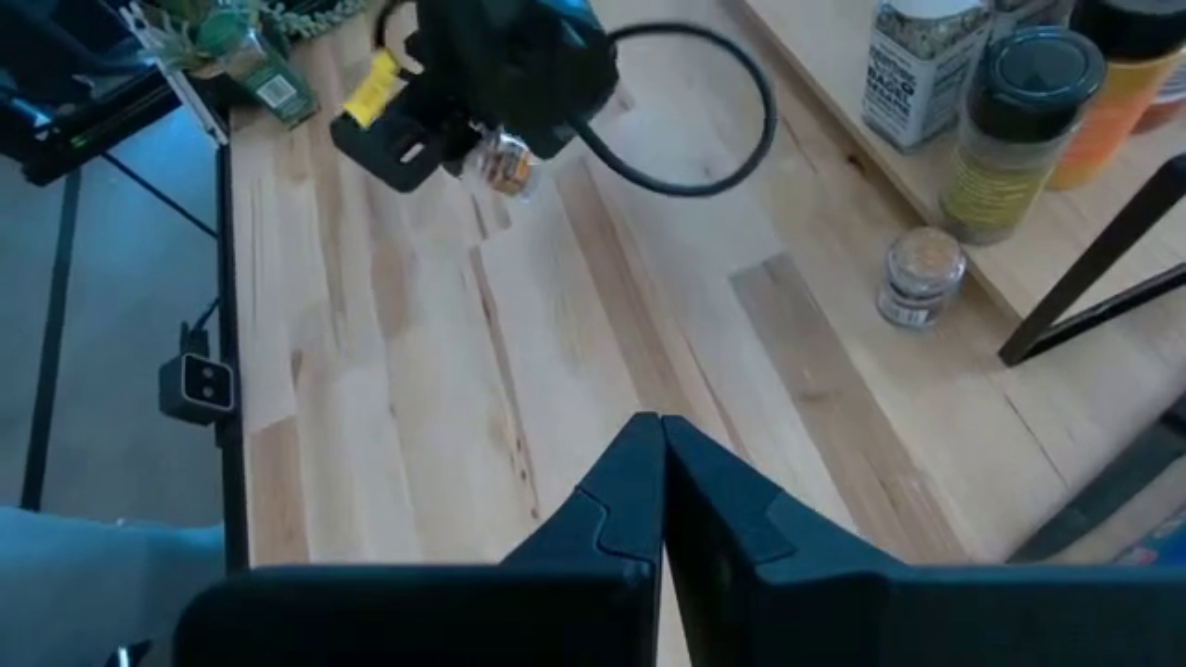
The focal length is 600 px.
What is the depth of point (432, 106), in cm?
33.2
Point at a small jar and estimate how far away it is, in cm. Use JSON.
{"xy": [923, 258], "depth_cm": 31.7}
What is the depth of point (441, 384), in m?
0.45
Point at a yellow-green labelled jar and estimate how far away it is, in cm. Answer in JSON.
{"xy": [1040, 76], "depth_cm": 23.5}
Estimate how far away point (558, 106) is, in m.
0.27
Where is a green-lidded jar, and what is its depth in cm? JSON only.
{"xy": [232, 39], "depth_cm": 54.9}
